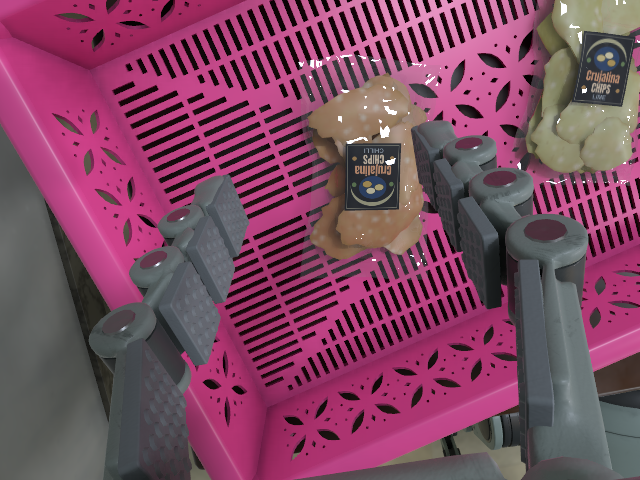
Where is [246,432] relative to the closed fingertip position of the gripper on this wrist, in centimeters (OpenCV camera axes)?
(-4.8, 13.5, 12.4)

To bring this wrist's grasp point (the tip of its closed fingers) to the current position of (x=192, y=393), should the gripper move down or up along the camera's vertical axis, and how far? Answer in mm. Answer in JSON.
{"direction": "down", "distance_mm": 99}

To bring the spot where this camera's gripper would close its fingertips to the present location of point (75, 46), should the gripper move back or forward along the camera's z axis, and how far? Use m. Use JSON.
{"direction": "forward", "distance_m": 0.079}

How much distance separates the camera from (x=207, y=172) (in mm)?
273

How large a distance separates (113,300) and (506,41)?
0.272 m

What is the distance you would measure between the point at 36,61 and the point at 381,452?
0.281 metres

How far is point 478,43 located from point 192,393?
0.872ft

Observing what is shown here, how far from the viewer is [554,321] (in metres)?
0.070

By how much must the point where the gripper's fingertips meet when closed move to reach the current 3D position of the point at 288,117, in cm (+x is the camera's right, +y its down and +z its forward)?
(-2.1, -6.0, 11.5)

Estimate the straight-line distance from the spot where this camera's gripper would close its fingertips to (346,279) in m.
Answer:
0.147

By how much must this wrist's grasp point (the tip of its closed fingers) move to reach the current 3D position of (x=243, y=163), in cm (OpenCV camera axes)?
(-4.9, -3.3, 11.9)

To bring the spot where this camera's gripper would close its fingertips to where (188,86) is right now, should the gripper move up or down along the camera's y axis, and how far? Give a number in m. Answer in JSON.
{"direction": "up", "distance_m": 0.076}

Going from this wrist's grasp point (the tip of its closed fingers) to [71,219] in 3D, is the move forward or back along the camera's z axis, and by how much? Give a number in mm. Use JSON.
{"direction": "forward", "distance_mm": 64}

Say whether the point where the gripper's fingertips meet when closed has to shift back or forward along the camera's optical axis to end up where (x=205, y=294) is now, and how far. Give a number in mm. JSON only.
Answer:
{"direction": "back", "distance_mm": 29}

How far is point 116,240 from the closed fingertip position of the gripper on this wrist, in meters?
0.132

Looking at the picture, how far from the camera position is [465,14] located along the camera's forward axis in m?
0.266

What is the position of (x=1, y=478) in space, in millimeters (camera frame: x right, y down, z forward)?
(-487, 365, 663)

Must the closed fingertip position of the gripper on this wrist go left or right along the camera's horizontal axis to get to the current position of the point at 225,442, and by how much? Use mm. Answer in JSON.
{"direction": "left", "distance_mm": 57}

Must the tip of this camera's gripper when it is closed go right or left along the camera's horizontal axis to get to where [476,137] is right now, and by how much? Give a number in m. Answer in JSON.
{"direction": "right", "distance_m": 0.045}

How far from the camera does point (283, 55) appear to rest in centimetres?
26.2
